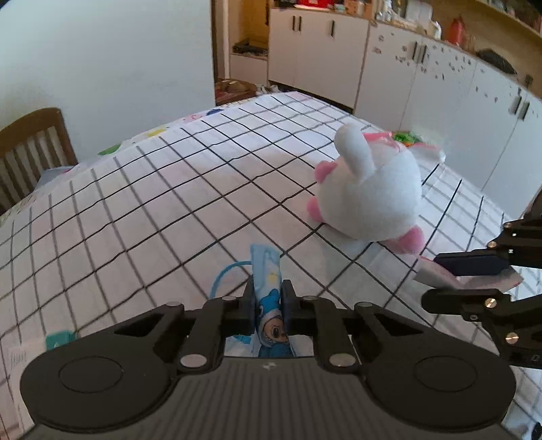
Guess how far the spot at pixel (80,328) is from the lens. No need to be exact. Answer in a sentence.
The spot at pixel (80,328) has a depth from the camera of 0.15 meters.
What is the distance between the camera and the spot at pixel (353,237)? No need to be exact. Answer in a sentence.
The spot at pixel (353,237) has a depth from the camera of 0.21 meters.
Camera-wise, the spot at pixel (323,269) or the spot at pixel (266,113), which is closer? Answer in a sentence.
Weighing the spot at pixel (323,269) against the spot at pixel (266,113) for camera distance, the nearer is the spot at pixel (323,269).
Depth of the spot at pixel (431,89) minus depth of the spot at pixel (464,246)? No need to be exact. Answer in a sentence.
The difference in camera distance, the spot at pixel (431,89) minus the spot at pixel (464,246), is 1.06 meters.
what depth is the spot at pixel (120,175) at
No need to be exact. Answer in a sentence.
The depth of the spot at pixel (120,175) is 0.28 meters.
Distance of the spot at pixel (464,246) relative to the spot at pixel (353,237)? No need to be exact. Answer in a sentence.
The distance of the spot at pixel (353,237) from the spot at pixel (464,246) is about 0.15 meters.
